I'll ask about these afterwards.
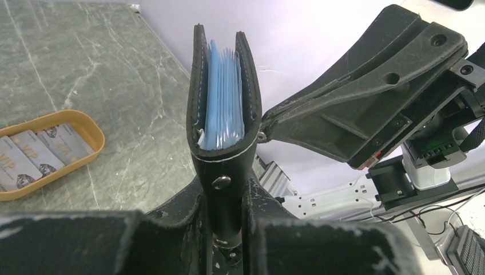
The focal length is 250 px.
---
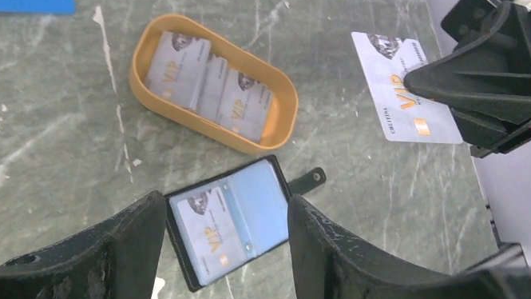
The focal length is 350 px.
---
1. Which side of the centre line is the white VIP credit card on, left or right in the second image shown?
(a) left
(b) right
(a)
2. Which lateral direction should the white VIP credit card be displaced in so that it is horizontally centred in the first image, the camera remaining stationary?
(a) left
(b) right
(b)
